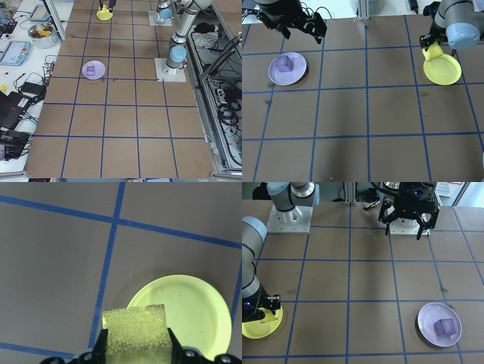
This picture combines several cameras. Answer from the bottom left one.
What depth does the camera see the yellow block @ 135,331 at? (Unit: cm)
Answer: 14.3 cm
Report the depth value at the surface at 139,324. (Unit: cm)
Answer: 15.0 cm
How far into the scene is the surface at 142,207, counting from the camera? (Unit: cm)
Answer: 29.6 cm
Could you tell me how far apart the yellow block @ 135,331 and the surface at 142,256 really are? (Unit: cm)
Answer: 17.5 cm
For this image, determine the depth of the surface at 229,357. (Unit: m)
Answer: 0.103 m
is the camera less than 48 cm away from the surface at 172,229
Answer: yep
